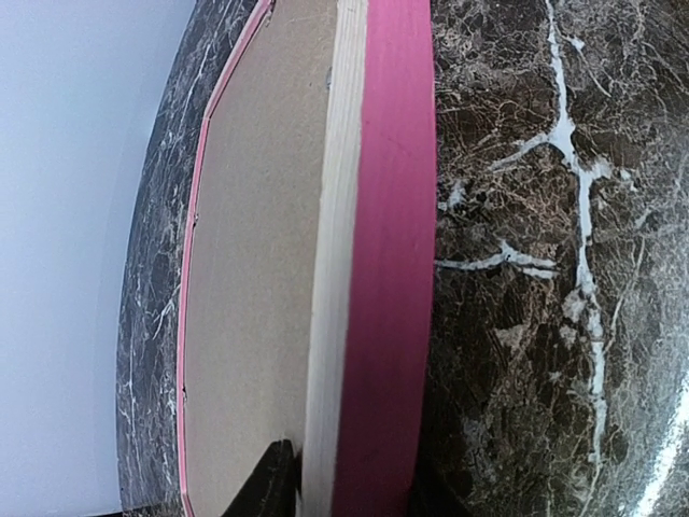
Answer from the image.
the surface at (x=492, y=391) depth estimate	0.16 metres.
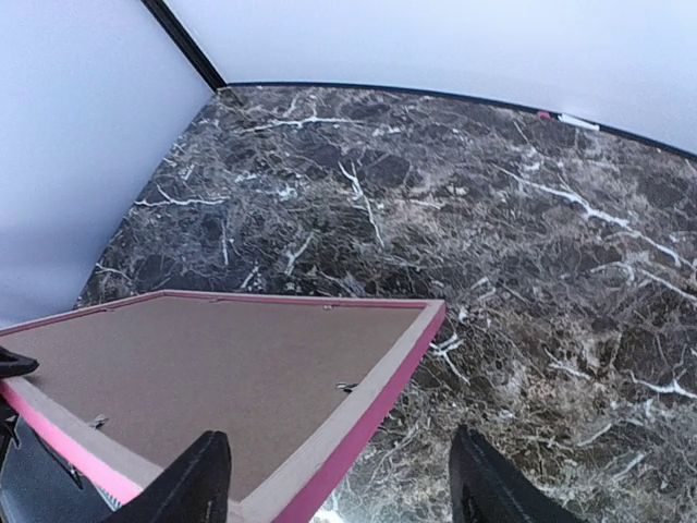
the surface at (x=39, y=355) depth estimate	0.24 metres.
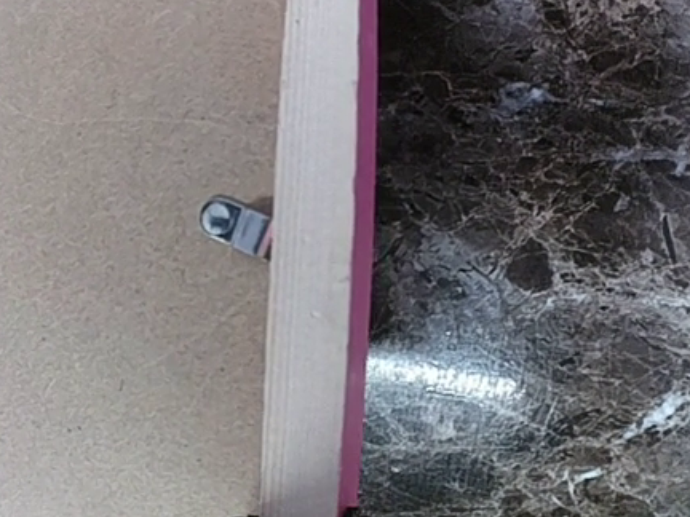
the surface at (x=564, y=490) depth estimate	0.19 metres.
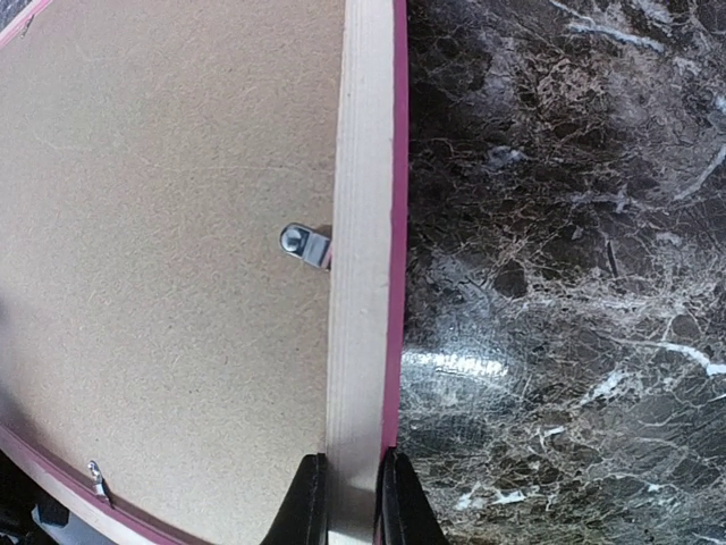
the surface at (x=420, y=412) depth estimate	0.19 metres.
